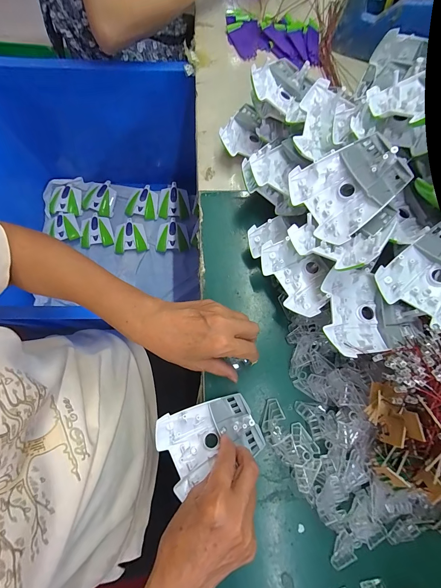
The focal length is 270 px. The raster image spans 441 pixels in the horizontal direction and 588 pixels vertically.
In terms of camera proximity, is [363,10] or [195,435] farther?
[363,10]

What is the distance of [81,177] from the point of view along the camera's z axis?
0.80 meters

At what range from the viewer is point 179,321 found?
277 mm

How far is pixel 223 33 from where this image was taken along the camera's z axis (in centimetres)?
47.9

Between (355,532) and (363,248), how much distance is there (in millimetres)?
309

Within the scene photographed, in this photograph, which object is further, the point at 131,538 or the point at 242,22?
the point at 242,22

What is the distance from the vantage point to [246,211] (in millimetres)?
419

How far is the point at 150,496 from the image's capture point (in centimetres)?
40.4

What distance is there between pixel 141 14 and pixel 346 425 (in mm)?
659

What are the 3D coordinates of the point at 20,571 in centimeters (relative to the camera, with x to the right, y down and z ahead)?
(-14.6, 20.3, 19.8)

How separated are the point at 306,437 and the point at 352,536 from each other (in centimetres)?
10.6

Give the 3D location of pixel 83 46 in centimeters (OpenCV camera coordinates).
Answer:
(-27.5, -49.7, 54.5)

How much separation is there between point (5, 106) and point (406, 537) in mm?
967

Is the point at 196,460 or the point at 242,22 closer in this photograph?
the point at 196,460

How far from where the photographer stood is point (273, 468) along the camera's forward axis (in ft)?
1.04

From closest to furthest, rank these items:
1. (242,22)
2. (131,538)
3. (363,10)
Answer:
(131,538)
(363,10)
(242,22)

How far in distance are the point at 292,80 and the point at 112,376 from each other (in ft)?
1.63

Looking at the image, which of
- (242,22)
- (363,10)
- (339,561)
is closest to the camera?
(339,561)

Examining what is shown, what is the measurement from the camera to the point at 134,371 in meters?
0.43

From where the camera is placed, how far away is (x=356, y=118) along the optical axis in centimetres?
31.0

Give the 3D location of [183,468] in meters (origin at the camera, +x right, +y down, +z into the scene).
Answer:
(-0.041, 0.195, 0.303)

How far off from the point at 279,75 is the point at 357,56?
0.21 m

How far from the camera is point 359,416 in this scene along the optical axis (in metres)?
0.29
